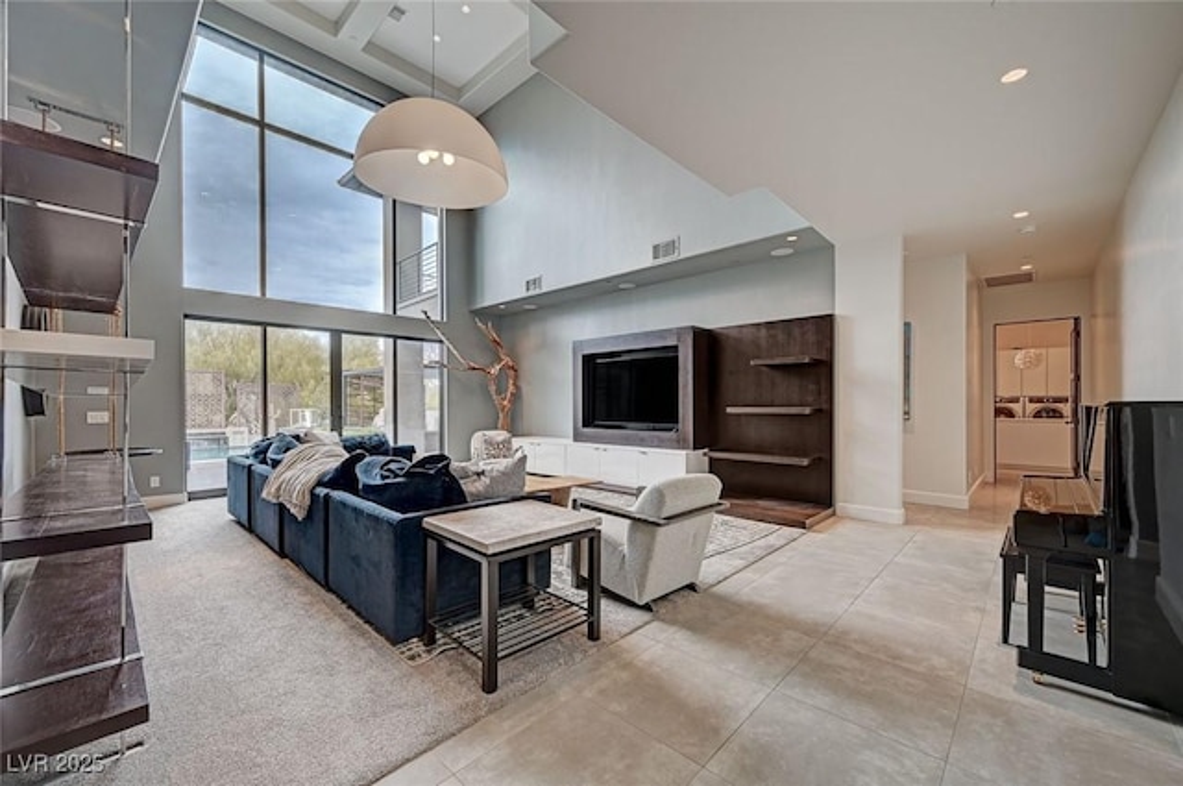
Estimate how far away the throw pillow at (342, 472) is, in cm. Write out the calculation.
Opposite edges: (358, 450), (348, 492)
Actual span: about 27.6 cm
Span in pixels = sqrt((358 - 348)^2 + (492 - 450)^2) = 43 px
Focal length: about 510 px
Distance from the camera = focal length * actual span / span in pixels = 510 * 27.6 / 43 = 327.3 cm
